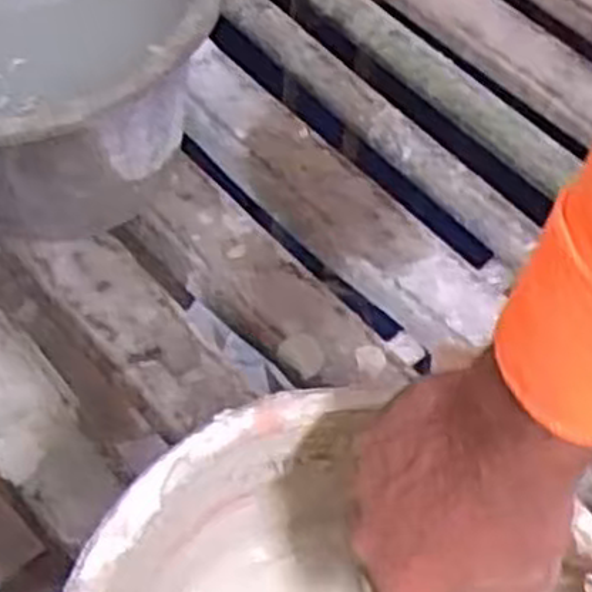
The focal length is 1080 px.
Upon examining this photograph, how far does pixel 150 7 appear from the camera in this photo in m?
0.793

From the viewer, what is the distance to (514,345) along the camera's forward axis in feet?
1.317

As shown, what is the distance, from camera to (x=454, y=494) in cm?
44.1

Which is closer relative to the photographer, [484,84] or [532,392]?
[532,392]

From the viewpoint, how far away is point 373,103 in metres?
0.936

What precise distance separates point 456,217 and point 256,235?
0.563ft

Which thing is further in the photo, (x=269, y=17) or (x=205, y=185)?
(x=269, y=17)

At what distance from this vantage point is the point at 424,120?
94.0 centimetres

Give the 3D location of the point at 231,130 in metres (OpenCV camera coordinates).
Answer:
(-0.056, -0.142, 0.918)

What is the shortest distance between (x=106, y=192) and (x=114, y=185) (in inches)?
0.43

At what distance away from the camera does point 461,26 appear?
3.277 feet

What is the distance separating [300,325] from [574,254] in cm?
44.1

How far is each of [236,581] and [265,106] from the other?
0.467 metres

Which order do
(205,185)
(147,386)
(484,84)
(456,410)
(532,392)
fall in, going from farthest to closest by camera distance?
(484,84)
(205,185)
(147,386)
(456,410)
(532,392)

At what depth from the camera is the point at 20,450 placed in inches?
28.93

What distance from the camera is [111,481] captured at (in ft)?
2.392

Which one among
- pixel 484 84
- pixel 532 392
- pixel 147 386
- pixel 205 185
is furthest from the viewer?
pixel 484 84

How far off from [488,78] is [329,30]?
0.510 feet

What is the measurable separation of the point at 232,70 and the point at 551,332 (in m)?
0.628

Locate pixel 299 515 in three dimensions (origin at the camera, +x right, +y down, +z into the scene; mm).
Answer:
(2, 123, 610)

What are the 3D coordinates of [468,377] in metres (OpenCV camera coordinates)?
(0.072, 0.034, 0.452)

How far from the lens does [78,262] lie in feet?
2.707
